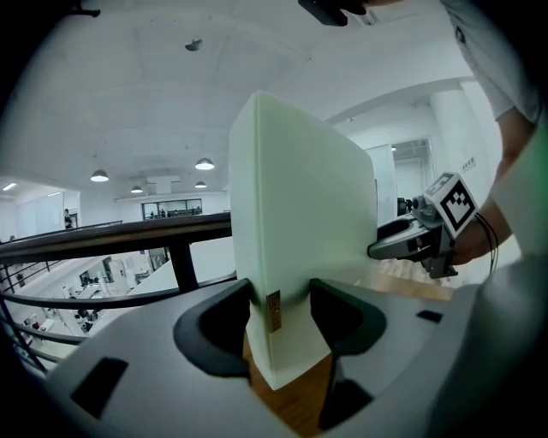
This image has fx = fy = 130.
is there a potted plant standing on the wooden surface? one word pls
No

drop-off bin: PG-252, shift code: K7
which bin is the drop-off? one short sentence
The drop-off bin is PG-252.

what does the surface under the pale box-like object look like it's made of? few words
Brown wood or wood-look material

From the camera's point of view, how much farther is the spot at pixel [365, 208] than the spot at pixel [345, 150] in cm? Use a full sentence.
Behind the spot at pixel [345, 150], at a greater camera distance, sits the spot at pixel [365, 208], by 2 centimetres.

If I'm looking through this camera, how far away is the spot at [300, 214] in cm? Use a full sentence.
The depth of the spot at [300, 214] is 9 centimetres.

Tell me the distance from the camera to the spot at pixel [279, 172]. In cm, please. Use a full sentence.
Seen from the camera, the spot at pixel [279, 172] lies at a depth of 8 centimetres.

Checking: how far is the spot at pixel [223, 112] from my camera right now in cm? Use a full sentence.
From the lens, the spot at pixel [223, 112] is about 258 centimetres away.

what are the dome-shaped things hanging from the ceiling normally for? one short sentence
They are lamps used to light the room.

